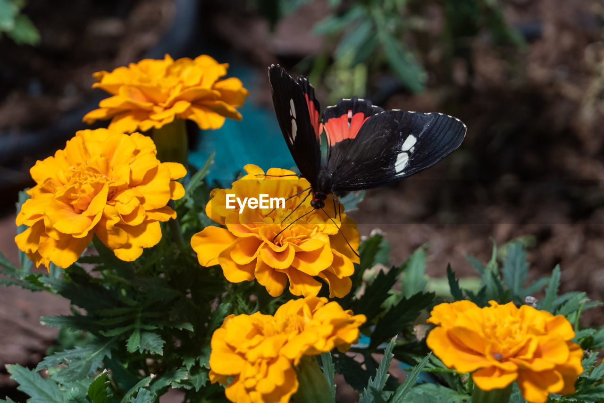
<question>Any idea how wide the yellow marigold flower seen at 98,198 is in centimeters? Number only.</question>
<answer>5.6</answer>
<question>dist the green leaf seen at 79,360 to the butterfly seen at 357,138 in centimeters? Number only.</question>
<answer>12.0</answer>
